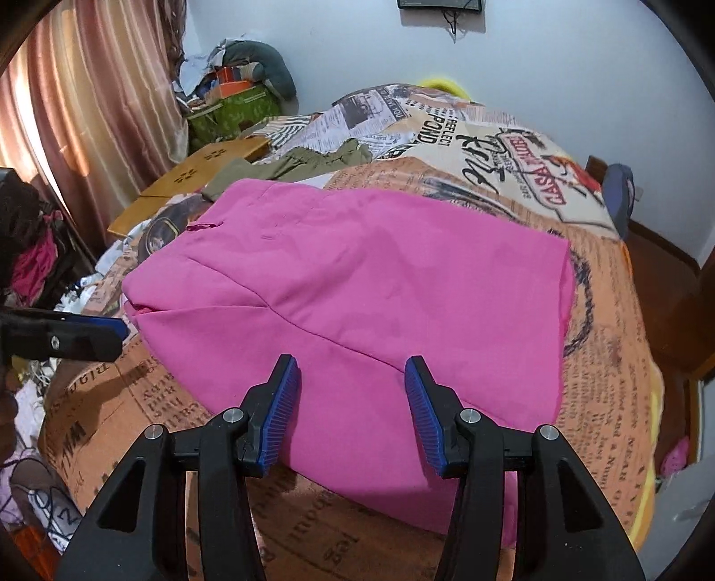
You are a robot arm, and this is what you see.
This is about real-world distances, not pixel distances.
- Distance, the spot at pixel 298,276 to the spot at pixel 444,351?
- roughly 8.9 cm
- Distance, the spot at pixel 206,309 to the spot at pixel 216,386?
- roughly 4.4 cm
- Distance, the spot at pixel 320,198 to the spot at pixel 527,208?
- roughly 25.3 cm
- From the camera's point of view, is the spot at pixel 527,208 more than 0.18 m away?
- yes
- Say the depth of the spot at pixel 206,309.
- roughly 13.6 cm
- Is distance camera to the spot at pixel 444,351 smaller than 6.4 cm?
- no
